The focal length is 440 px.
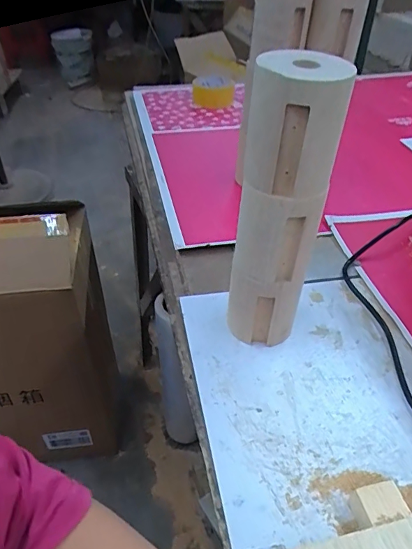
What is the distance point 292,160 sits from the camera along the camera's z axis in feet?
1.226

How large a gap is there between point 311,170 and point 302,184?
0.53 inches

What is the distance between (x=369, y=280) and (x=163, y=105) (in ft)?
2.618

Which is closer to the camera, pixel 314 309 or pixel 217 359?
pixel 217 359

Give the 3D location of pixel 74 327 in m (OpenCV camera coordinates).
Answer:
(-0.245, 0.098, 0.822)

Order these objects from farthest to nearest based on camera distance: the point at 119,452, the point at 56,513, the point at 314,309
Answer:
the point at 119,452 → the point at 314,309 → the point at 56,513

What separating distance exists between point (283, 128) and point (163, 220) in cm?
39.8

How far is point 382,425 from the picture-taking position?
44.3cm

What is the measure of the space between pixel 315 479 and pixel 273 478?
0.124 ft

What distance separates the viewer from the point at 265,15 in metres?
0.658

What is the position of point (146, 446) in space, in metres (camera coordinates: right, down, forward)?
(-0.154, 0.443, 1.136)

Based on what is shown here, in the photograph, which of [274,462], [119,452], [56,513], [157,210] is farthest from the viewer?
[119,452]

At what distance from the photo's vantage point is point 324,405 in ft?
1.503

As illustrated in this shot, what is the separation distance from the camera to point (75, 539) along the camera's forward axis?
25.3 centimetres

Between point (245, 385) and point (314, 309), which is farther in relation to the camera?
point (314, 309)

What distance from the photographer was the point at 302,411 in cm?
45.0

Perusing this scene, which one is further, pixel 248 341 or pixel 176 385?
pixel 176 385

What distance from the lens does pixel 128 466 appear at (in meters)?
1.102

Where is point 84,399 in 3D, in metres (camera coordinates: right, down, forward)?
(-0.260, 0.269, 0.947)

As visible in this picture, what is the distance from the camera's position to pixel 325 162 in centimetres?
38.2

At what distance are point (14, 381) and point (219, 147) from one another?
2.178 feet

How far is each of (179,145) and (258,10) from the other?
0.395 metres

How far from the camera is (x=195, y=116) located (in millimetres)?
1099
